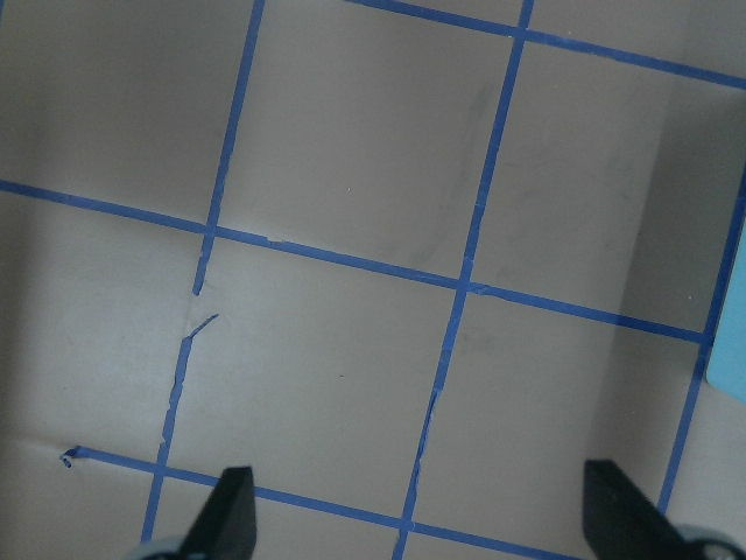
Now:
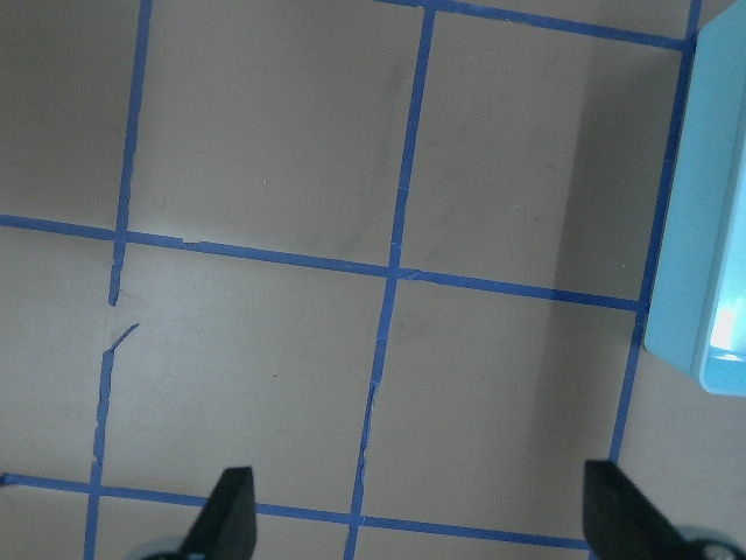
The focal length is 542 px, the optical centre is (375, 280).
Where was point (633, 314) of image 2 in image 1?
[697, 346]
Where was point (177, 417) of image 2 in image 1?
[245, 407]
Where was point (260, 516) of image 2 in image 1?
[315, 512]
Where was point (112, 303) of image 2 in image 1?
[196, 293]
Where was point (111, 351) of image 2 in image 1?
[190, 338]
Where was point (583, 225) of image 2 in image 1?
[653, 255]
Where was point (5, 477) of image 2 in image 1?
[77, 450]
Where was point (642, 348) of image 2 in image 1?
[704, 381]
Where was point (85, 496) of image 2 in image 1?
[150, 475]
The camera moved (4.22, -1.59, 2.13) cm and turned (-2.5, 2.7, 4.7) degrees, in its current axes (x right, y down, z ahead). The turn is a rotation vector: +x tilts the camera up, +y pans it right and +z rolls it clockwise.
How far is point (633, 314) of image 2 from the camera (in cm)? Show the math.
In image 1: (697, 346)
Lens distortion: small
With the camera's turn undone = (697, 346) rotated by (2.5, -2.7, -4.7) degrees = (666, 296)
Disparity in x = 666 - 633 = 33 px
Pixels from centre = 666 - 375 = 291 px
Depth = (focal length × move right - pixels from centre × move ahead) / disparity = (542 × 4.22 - 291 × 2.13) / 33 = (2287.24 - 619.83) / 33 = 1667.41 / 33 = 50.5 cm
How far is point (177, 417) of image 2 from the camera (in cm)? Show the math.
In image 1: (245, 407)
Lens distortion: small
With the camera's turn undone = (245, 407) rotated by (2.5, -2.7, -4.7) degrees = (229, 395)
Disparity in x = 229 - 177 = 52 px
Pixels from centre = 229 - 375 = -146 px
Depth = (focal length × move right - pixels from centre × move ahead) / disparity = (542 × 4.22 - (-146) × 2.13) / 52 = (2287.24 - (-310.98)) / 52 = 2598.22 / 52 = 50.0 cm
